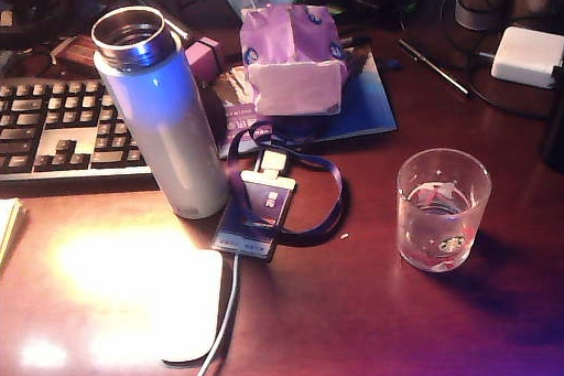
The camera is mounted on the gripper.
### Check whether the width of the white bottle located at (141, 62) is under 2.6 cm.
No

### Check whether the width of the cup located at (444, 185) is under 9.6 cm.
Yes

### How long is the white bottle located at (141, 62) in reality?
20.5 cm

